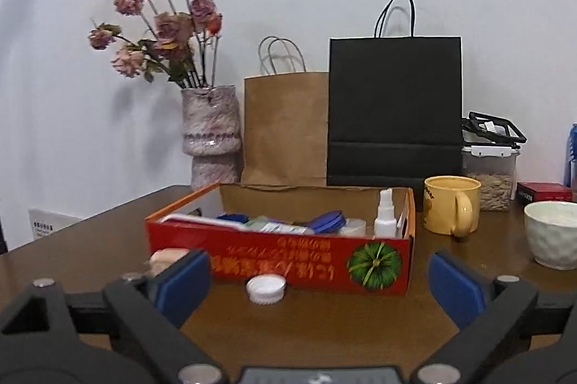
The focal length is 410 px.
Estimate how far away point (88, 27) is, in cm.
103.8
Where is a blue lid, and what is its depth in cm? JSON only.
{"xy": [329, 220], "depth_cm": 58.4}
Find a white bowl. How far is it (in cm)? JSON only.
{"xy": [564, 238], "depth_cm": 43.2}
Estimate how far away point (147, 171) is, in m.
1.05
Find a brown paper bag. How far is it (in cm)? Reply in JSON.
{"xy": [285, 129], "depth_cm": 84.8}
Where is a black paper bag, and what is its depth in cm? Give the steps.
Pixel: (394, 110)
Endpoints: (327, 118), (462, 121)
Apparent size = sqrt((462 - 327)**2 + (121 - 118)**2) = 135 px
Actual size ~ 25.2 cm
Distance from the camera = focal length * actual size / apparent size = 410 * 25.2 / 135 = 76.5 cm
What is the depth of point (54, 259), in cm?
50.2
